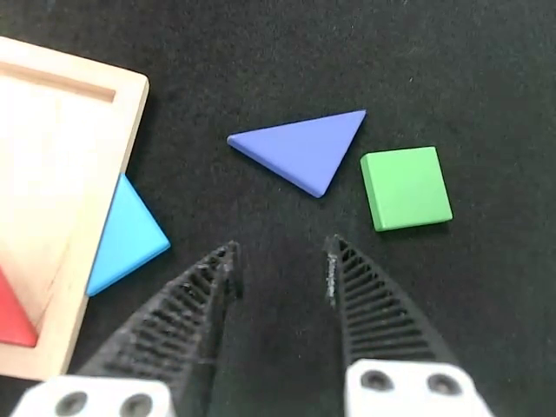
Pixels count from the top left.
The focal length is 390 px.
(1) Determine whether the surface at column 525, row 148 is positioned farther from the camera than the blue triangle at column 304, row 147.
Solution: Yes.
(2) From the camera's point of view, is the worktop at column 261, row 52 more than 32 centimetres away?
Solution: No.
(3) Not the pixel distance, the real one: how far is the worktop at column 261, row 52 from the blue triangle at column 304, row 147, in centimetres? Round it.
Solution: 5 centimetres.
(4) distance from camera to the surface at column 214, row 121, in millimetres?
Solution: 176 millimetres.
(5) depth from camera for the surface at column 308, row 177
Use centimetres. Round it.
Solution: 17 centimetres.
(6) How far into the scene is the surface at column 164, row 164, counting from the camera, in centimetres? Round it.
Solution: 17 centimetres.
